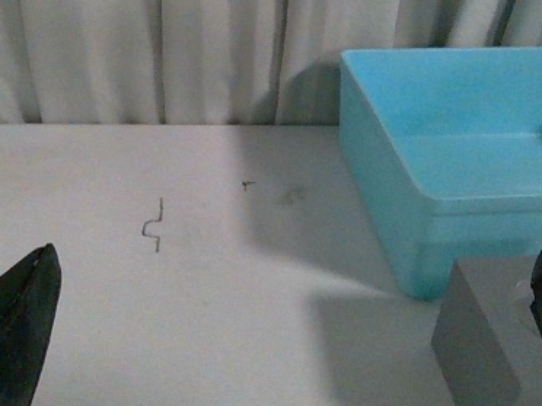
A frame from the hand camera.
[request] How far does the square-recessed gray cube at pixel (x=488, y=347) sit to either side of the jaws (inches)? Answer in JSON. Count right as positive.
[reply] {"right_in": 5.1}
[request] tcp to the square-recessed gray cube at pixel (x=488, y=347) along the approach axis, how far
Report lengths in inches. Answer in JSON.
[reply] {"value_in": 5.2}
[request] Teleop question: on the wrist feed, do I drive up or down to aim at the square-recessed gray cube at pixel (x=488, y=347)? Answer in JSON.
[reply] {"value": "down"}
